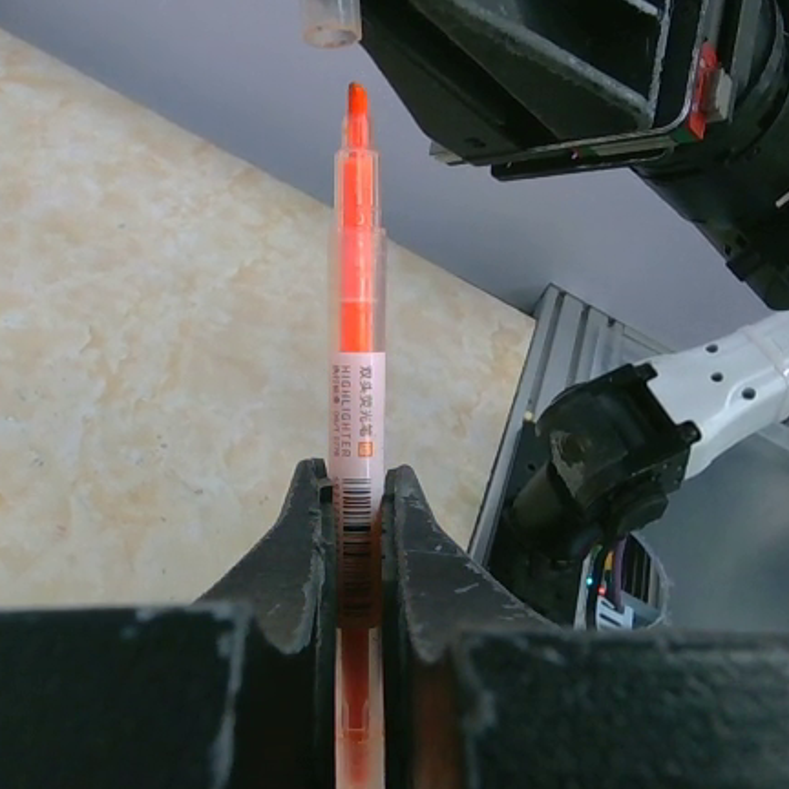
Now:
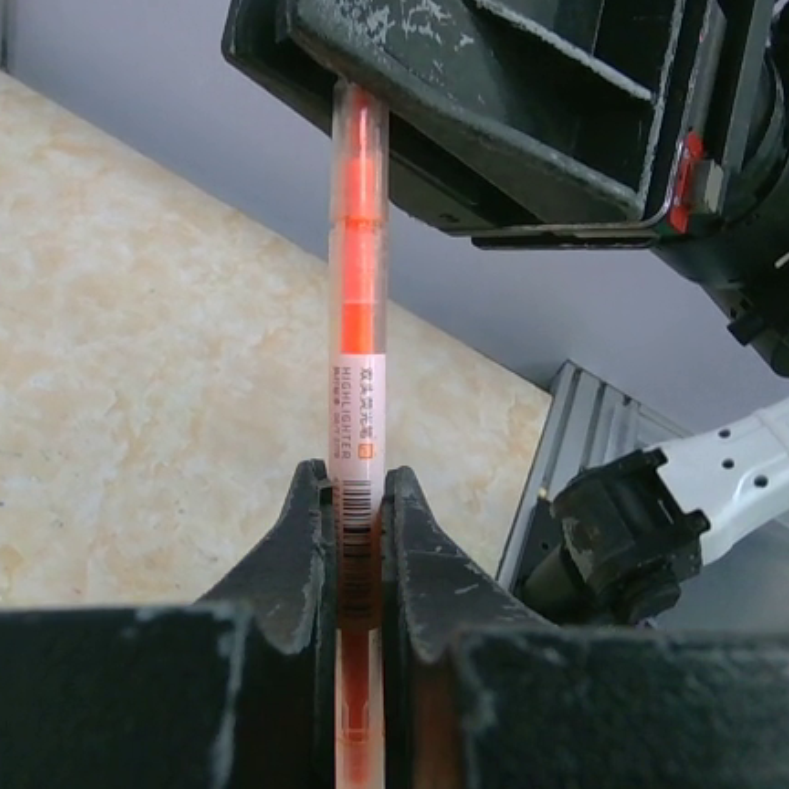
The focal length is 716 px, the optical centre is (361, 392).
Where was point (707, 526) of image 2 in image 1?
[698, 436]
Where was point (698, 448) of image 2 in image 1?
[687, 362]
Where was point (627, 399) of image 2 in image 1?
[611, 320]
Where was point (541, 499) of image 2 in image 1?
[527, 422]
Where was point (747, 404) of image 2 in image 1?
[733, 323]
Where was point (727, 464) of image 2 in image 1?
[716, 377]
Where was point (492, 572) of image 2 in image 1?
[479, 494]
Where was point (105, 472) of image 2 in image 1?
[83, 409]
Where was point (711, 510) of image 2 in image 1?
[701, 421]
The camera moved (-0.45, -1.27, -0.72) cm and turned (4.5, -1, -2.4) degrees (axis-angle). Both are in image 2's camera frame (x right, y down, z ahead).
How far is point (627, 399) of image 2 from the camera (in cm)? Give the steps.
In image 1: (611, 320)
Lens distortion: small
Without the rotation = (611, 320) rotated by (-4.5, 1, 2.4) degrees = (626, 387)
Disparity in y = 387 - 399 = -12 px
Pixels from centre = 387 - 392 = -5 px
Depth = (focal length * move down - pixels from centre * move ahead) / disparity = (716 * (-1.27) - (-5) * (-0.72)) / (-12) = (-909.32 - 3.6) / (-12) = -912.92 / (-12) = 76.1 cm
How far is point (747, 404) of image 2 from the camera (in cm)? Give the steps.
In image 1: (733, 323)
Lens distortion: small
Without the rotation = (733, 323) rotated by (-4.5, 1, 2.4) degrees = (749, 395)
Disparity in y = 395 - 404 = -9 px, too small to triangulate
Depth by eye ~ 71.5 cm
